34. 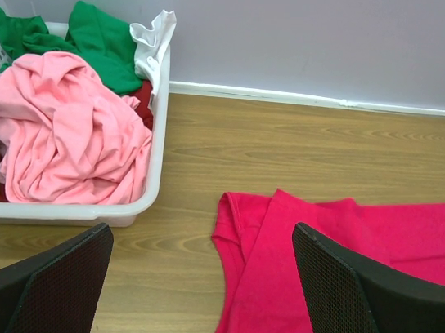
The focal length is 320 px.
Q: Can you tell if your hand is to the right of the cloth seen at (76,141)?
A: yes
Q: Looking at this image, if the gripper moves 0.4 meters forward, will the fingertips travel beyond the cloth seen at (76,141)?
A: yes
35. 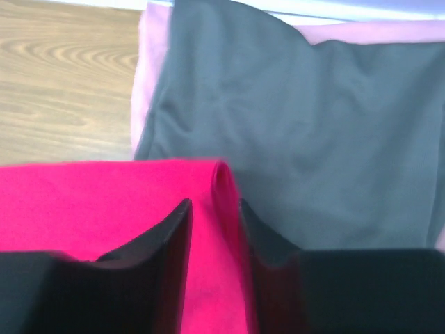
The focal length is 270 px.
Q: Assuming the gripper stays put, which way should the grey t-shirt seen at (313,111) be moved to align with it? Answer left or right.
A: left
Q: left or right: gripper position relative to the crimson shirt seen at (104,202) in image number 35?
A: right
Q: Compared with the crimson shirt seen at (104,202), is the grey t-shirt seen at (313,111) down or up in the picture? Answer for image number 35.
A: up
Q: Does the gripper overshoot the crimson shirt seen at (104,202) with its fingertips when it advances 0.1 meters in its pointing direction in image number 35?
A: yes
